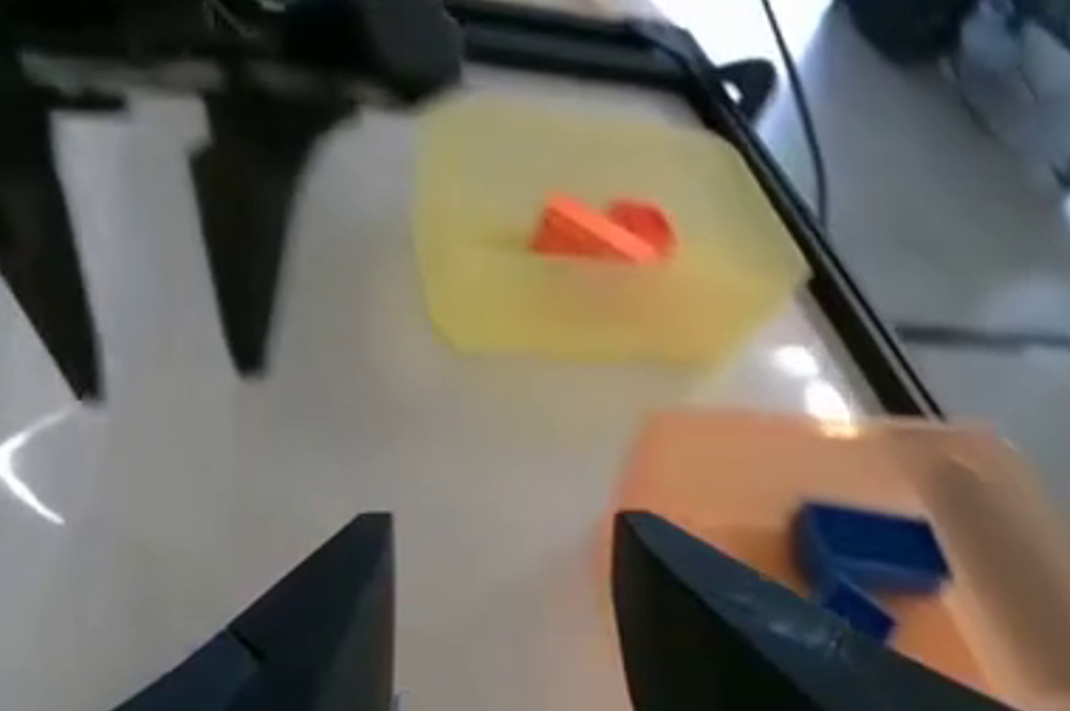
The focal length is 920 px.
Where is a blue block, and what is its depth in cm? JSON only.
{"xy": [868, 551], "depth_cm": 38.7}
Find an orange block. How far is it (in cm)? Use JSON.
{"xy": [605, 232], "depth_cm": 47.9}
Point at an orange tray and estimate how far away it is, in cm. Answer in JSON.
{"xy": [961, 588], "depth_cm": 40.7}
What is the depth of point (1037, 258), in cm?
246.3
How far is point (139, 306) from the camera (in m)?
0.413
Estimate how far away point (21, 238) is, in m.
0.212
